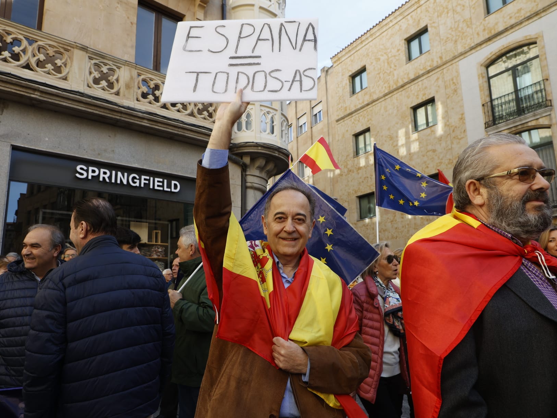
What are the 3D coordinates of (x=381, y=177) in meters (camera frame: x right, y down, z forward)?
(1.70, -0.52, 6.86)

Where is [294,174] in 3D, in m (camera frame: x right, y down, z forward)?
(0.17, -0.36, 4.27)

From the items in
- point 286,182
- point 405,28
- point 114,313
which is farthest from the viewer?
point 405,28

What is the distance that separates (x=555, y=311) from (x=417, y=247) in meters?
0.55

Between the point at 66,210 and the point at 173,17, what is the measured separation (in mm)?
5321

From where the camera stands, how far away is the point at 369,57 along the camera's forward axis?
76.1 feet

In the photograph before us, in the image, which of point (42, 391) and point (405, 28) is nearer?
point (42, 391)

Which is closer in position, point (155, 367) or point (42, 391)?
point (42, 391)

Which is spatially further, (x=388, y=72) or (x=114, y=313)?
(x=388, y=72)

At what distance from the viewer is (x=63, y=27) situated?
312 inches

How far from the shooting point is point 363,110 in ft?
76.8

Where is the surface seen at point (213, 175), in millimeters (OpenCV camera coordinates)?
(-271, -140, 1737)

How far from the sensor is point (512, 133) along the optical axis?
17361 mm

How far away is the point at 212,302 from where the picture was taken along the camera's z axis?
1953 mm

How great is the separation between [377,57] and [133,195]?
60.2 ft

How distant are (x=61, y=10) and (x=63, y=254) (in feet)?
16.3

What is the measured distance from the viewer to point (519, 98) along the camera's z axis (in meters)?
16.8

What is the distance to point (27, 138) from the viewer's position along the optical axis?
717cm

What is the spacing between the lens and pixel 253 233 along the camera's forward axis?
12.6 feet

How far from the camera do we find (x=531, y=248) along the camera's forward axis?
1.80m

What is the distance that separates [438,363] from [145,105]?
818 centimetres

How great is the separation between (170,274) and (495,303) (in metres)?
6.08

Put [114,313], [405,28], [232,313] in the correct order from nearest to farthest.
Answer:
[232,313] < [114,313] < [405,28]
